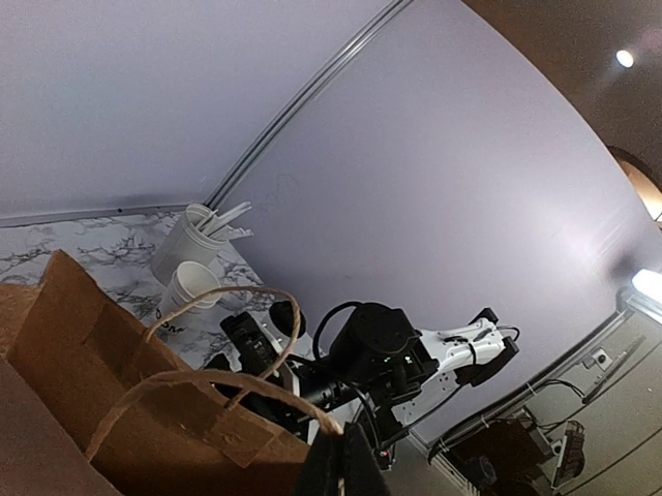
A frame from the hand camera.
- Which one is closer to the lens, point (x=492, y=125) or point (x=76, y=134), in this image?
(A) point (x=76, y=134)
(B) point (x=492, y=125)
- A
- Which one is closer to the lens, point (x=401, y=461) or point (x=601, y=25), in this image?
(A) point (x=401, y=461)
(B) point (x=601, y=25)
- A
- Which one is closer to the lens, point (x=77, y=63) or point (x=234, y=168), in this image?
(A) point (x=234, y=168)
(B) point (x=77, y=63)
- B
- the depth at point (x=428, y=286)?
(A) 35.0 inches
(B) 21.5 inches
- A
